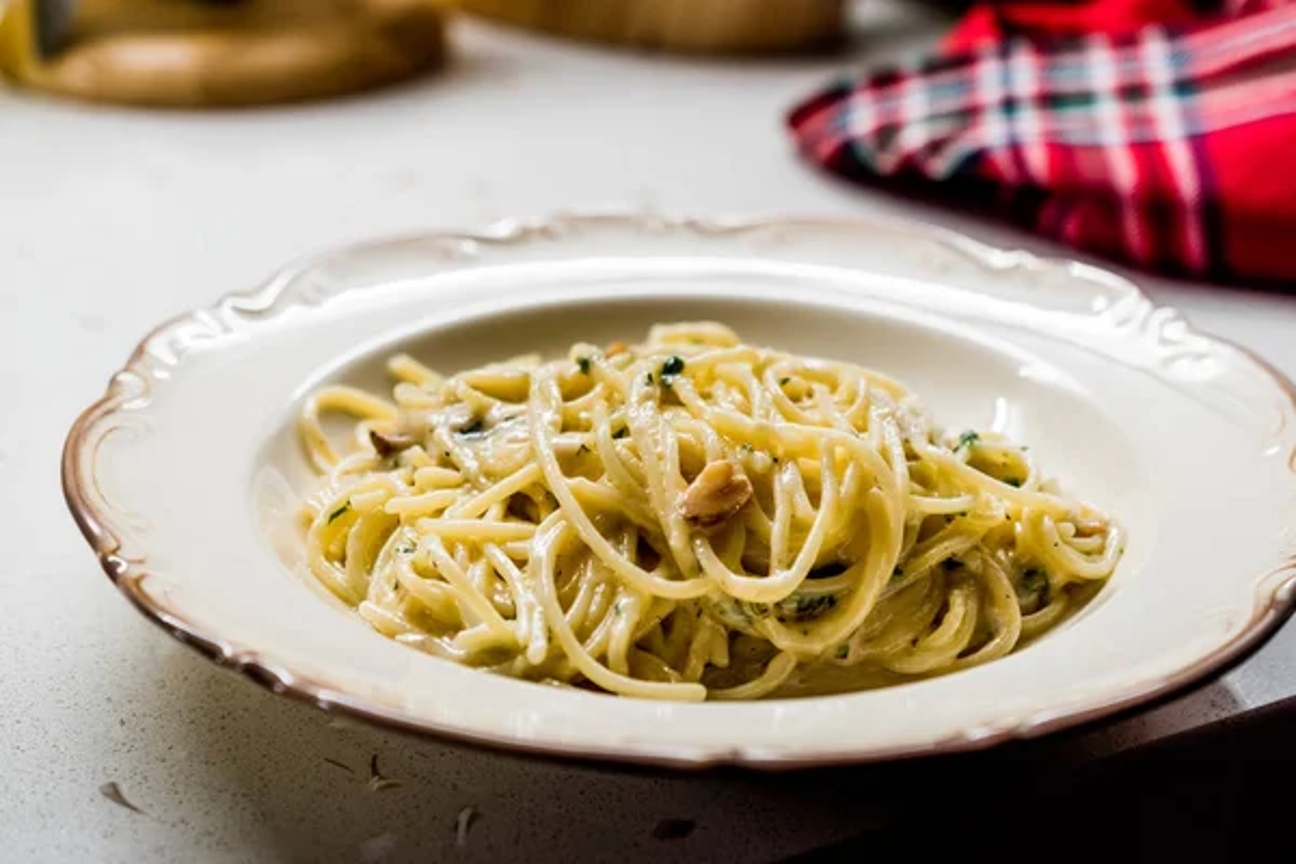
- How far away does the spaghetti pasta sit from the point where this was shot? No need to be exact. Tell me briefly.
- The spaghetti pasta has a depth from the camera of 43 cm.
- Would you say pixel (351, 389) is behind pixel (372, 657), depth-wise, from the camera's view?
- yes
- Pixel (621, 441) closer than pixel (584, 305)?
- yes
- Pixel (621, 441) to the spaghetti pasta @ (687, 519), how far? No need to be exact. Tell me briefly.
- The real-world distance between pixel (621, 441) and the spaghetti pasta @ (687, 519) is approximately 3 cm.
